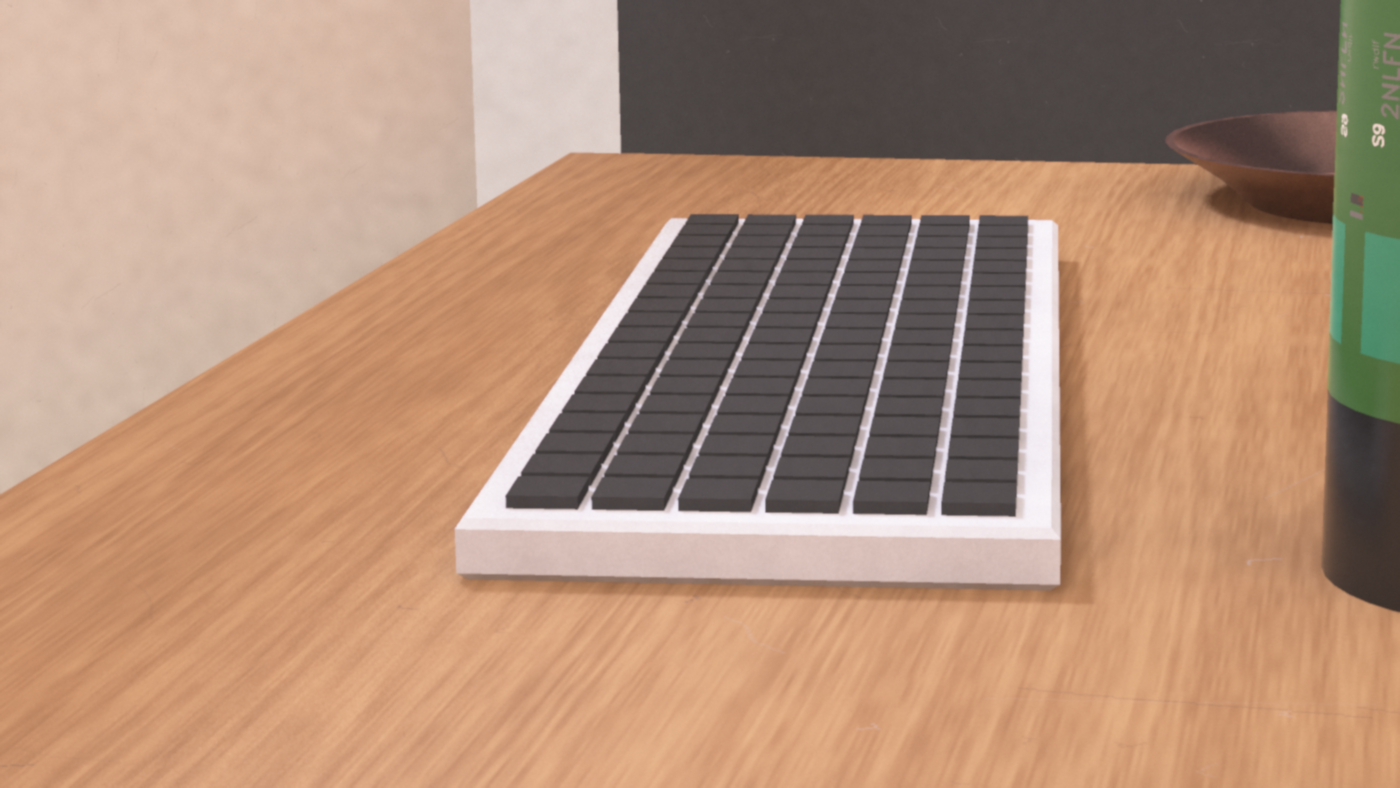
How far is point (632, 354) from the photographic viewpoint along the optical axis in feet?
2.518

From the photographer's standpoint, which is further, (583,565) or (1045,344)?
(1045,344)

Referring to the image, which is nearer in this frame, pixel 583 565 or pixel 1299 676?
pixel 1299 676

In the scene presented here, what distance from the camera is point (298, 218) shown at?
3.357 ft

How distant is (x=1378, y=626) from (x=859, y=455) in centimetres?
13.5

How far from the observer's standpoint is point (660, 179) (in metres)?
1.132

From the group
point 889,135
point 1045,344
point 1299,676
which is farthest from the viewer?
point 889,135

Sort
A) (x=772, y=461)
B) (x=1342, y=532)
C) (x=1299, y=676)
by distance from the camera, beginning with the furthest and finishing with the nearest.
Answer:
(x=772, y=461), (x=1342, y=532), (x=1299, y=676)

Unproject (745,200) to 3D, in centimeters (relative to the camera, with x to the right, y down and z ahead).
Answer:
(1.7, -7.2, 108.4)

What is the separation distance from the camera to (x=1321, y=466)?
713 mm

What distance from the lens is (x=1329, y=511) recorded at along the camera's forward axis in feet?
2.041

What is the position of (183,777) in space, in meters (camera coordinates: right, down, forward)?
(-0.093, 0.069, 0.524)

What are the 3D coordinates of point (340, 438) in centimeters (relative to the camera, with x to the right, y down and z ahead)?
(-9.3, 1.2, 75.5)

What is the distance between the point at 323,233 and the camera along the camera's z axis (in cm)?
104.8

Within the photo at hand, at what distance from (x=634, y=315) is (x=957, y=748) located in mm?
303

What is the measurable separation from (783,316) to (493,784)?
1.020 feet

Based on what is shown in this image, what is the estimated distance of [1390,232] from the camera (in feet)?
1.929

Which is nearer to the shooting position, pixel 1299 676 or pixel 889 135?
pixel 1299 676

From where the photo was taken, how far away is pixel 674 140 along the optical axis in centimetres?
132.0

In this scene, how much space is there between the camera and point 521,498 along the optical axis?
0.638 meters

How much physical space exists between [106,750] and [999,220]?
1.546 ft

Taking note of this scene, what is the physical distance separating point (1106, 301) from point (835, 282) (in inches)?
3.61

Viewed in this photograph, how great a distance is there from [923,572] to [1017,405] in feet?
0.321
